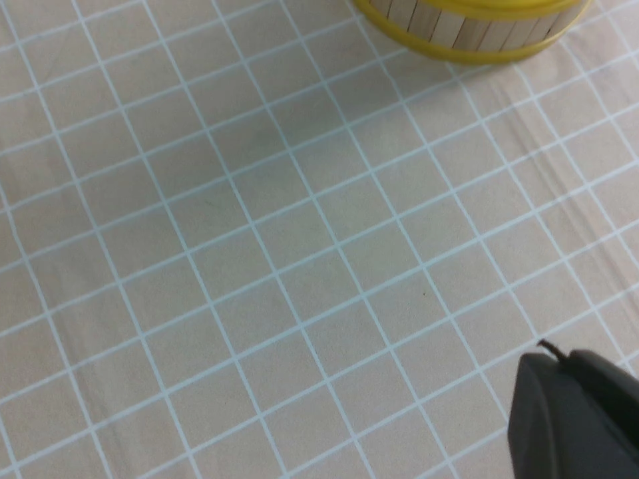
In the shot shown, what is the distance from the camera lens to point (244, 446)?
376mm

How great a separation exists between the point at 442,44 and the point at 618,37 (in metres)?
0.17

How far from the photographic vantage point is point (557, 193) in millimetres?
455

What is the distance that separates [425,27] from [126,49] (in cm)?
22.2

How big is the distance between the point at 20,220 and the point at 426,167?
0.943 feet

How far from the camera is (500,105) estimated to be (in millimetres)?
475

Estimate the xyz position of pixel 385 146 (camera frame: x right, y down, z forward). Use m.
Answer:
(0.050, -0.070, 0.453)

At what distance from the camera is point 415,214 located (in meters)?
0.44

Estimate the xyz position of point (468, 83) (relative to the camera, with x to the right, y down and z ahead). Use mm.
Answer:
(118, -124, 478)

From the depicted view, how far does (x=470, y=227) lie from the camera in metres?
0.44

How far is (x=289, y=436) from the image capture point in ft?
1.25

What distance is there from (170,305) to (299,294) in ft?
0.28

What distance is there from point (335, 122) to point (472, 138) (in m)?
0.11

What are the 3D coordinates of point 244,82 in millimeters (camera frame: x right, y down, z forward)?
(-57, -119, 458)

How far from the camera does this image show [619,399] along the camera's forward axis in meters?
0.09

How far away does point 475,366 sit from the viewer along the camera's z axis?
407 mm

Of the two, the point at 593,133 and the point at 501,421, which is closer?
the point at 501,421

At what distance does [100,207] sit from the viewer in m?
0.42

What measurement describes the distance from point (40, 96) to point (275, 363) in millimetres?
256
